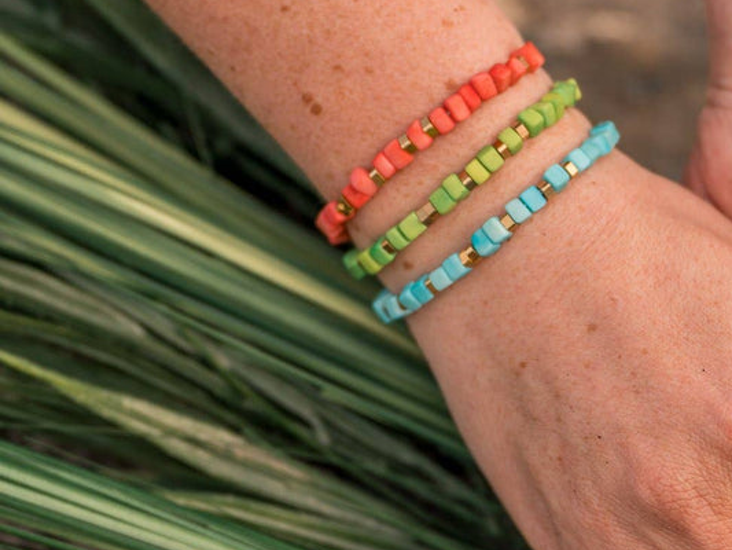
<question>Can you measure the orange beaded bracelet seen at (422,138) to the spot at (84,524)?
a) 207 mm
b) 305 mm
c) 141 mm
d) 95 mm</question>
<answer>d)</answer>
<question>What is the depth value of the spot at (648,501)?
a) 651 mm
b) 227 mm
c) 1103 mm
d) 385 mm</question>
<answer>d)</answer>
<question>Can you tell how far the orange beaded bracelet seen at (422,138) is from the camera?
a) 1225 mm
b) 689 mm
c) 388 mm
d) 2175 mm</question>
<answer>c)</answer>
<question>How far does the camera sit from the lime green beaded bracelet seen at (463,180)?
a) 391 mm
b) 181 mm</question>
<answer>a)</answer>
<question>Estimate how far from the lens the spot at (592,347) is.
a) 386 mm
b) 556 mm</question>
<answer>a)</answer>
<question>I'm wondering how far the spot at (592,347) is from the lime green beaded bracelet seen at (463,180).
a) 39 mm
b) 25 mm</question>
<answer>a)</answer>
